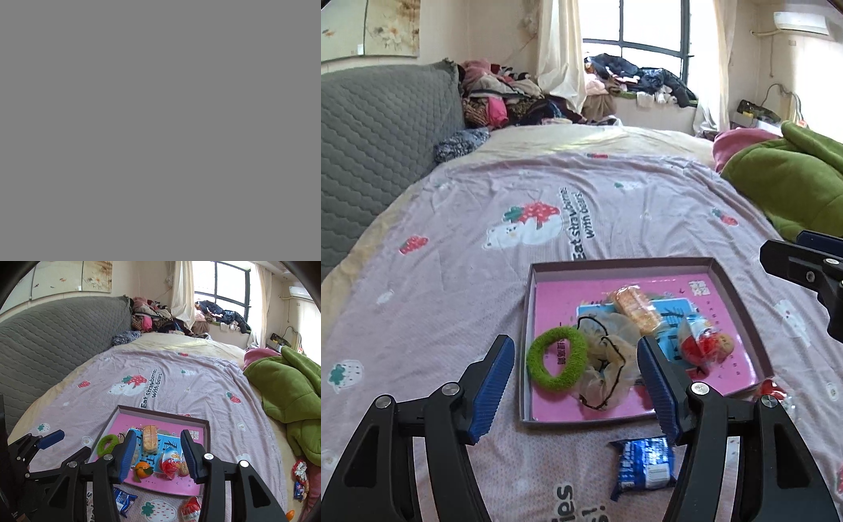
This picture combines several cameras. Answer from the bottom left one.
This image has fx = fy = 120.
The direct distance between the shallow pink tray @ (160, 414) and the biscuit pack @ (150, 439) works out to 96 millimeters.
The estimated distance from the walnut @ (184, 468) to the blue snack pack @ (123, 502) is 155 millimeters.
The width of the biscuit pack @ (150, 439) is 38 millimeters.
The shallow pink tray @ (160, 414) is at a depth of 380 millimeters.
